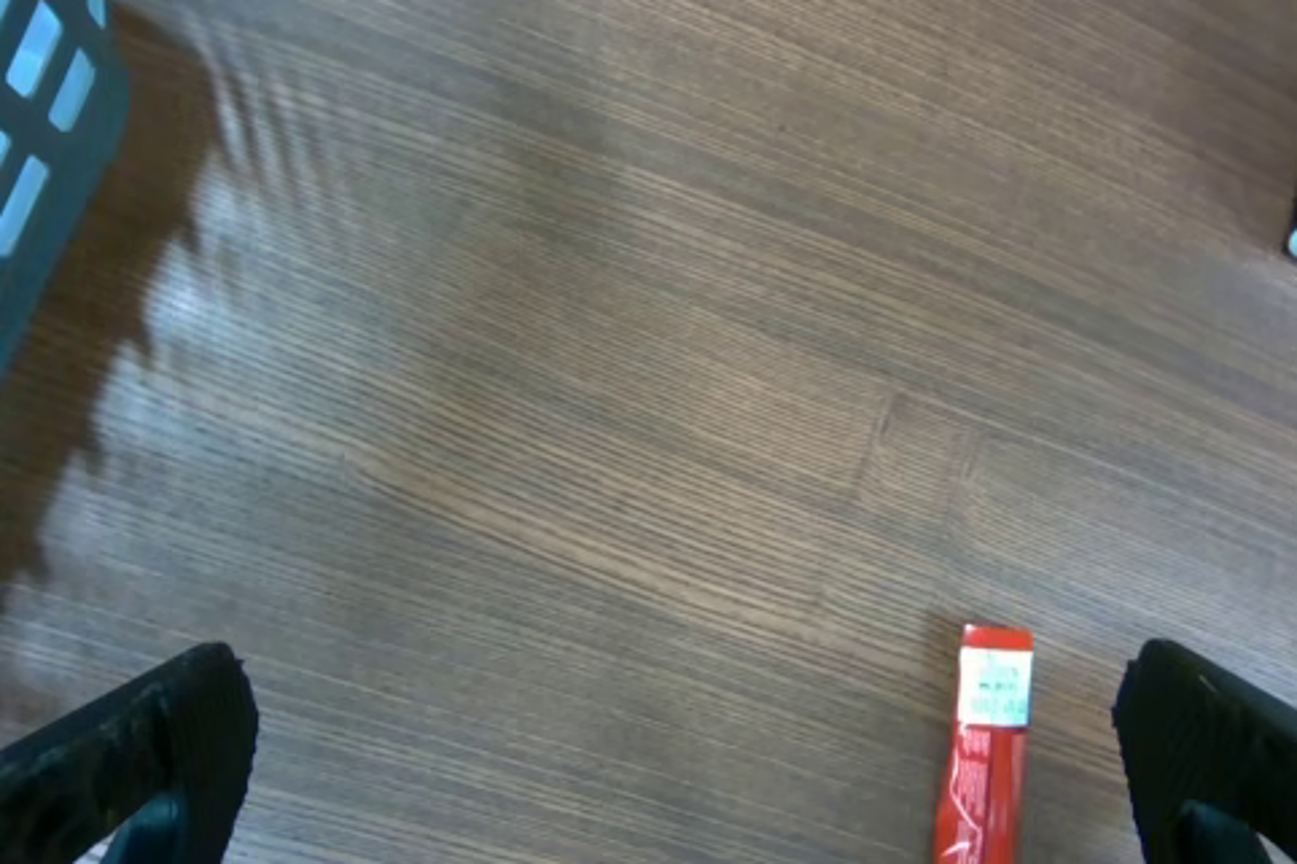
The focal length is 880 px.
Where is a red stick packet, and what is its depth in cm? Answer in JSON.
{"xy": [996, 652], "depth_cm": 31.0}
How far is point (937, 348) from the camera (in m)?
0.324
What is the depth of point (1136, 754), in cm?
9.3
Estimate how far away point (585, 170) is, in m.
0.309
